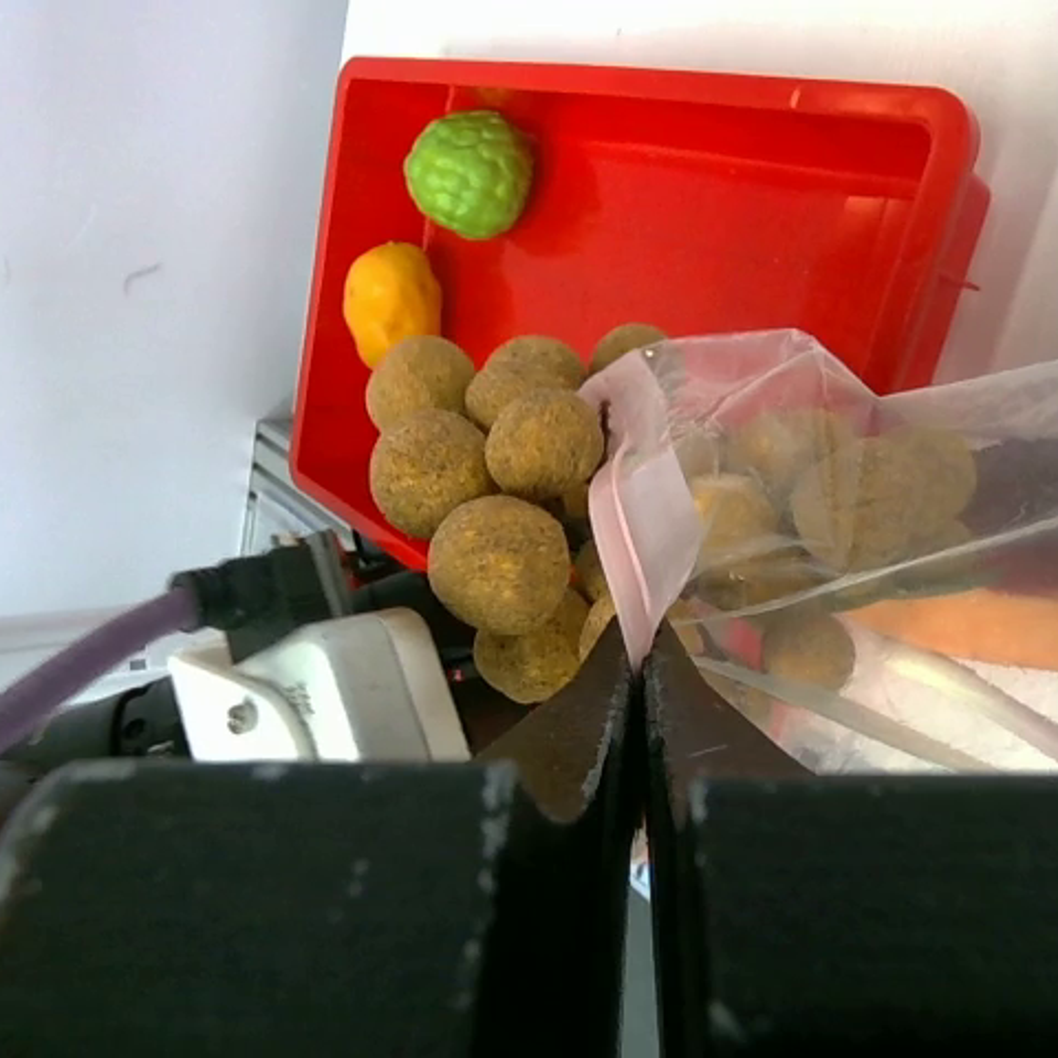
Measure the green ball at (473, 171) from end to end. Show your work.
Physical size ≈ 7.5 cm
Edges: (427, 218), (516, 129)
Size in the image = √((516 − 427)² + (218 − 129)²) = 126 px
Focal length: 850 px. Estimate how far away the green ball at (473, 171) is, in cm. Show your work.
Depth = focal length × physical size / size in the image = 850 × 7.5 / 126 = 50.6 cm
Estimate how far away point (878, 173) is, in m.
0.39
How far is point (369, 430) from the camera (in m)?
0.65
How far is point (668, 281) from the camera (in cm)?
48.6
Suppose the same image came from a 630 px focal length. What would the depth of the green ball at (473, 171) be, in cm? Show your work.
Depth = focal length × physical size / size in the image = 630 × 7.5 / 126 = 37.5 cm
